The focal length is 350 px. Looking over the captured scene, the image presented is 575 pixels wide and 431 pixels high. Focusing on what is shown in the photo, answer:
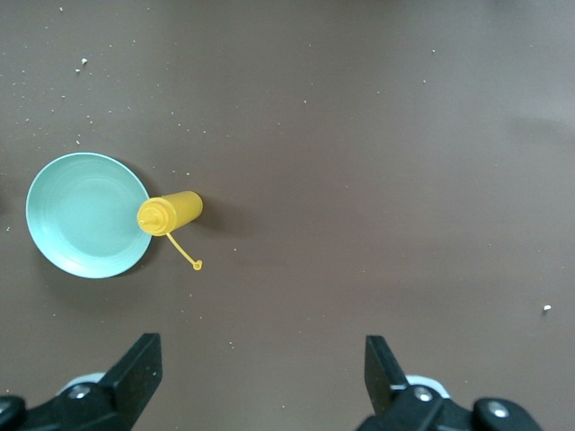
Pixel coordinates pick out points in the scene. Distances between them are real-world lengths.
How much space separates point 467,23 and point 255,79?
332mm

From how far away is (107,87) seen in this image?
53.1 cm

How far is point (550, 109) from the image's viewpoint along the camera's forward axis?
1.775 feet

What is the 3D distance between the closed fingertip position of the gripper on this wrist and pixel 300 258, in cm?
41.1

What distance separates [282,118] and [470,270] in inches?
15.71

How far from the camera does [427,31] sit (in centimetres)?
52.2

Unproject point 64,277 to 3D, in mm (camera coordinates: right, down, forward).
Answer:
(-379, 102, 578)

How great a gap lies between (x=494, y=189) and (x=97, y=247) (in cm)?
65.3

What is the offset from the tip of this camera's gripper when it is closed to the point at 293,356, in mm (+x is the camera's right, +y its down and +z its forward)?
(17, 183, 438)

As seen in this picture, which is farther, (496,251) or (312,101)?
(496,251)

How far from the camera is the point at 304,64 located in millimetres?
528

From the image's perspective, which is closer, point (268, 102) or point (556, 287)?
point (268, 102)

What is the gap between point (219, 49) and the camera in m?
0.52

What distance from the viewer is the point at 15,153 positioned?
546 mm

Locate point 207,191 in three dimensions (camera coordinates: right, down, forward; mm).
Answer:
(-131, -41, 556)

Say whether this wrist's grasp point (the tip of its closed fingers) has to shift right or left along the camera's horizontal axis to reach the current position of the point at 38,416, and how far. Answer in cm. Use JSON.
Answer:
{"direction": "left", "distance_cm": 6.3}

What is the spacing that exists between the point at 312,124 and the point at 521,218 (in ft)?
1.24

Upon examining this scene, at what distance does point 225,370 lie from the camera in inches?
23.81

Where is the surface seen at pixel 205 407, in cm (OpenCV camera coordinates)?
(-15.1, 33.9, 61.6)

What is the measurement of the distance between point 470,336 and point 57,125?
2.511 feet

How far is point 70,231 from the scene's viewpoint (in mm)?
560

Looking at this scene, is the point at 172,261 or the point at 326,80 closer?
the point at 326,80

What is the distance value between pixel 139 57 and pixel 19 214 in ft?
1.05

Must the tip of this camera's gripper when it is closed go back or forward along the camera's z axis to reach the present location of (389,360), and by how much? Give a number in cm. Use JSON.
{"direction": "back", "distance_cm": 4.0}

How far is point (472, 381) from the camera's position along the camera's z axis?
610 mm
